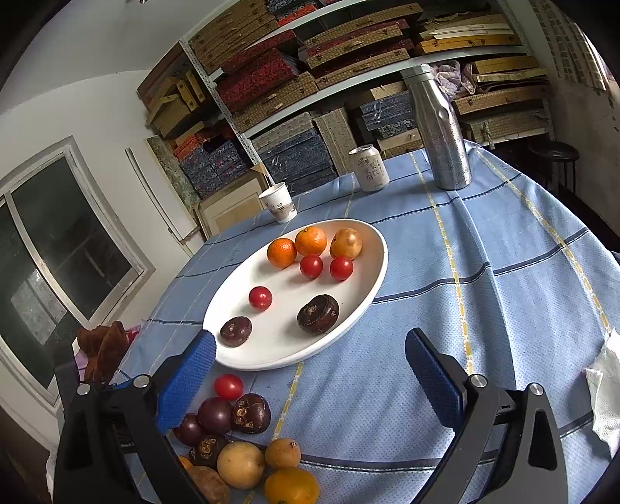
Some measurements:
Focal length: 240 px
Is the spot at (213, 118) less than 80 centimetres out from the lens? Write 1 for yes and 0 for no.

0

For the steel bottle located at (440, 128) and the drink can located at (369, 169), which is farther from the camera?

The drink can lies farther out.

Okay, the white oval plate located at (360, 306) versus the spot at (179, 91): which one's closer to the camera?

Going with the white oval plate located at (360, 306).

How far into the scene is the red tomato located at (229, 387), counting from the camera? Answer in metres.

The red tomato located at (229, 387) sits about 0.206 metres away.

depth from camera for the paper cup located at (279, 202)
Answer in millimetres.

The paper cup located at (279, 202) sits about 533 millimetres away.

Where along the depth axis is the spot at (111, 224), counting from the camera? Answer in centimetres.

Looks like 110.0 centimetres.

